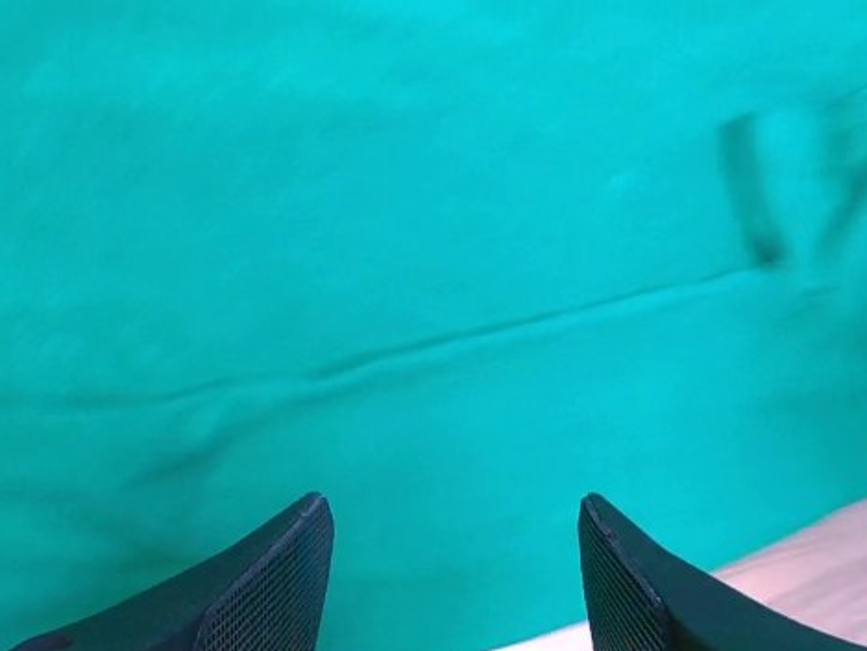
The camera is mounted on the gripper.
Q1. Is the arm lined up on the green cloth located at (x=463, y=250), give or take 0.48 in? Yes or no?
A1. no

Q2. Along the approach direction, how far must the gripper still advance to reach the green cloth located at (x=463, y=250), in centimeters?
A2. Around 11.9 cm to go.

